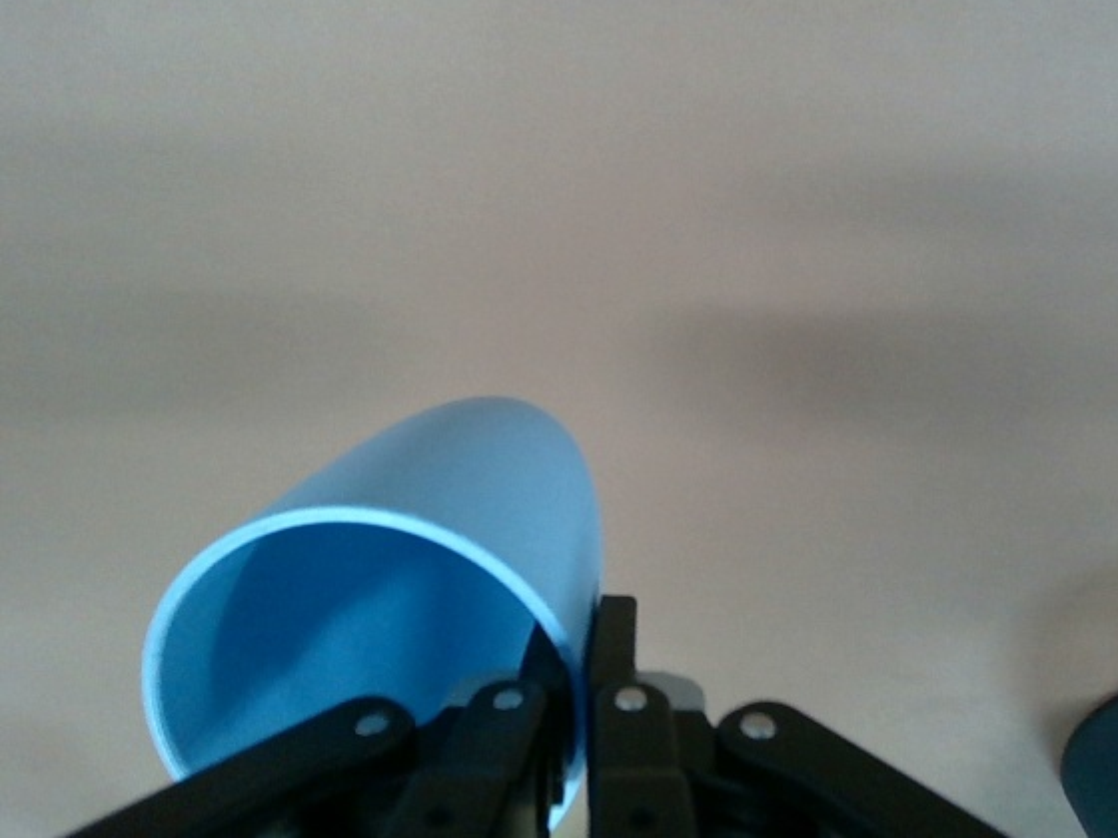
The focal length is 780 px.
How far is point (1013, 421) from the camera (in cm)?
45.8
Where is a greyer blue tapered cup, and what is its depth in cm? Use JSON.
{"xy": [402, 577], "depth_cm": 21.2}
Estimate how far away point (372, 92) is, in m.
0.385
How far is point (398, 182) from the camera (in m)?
0.404
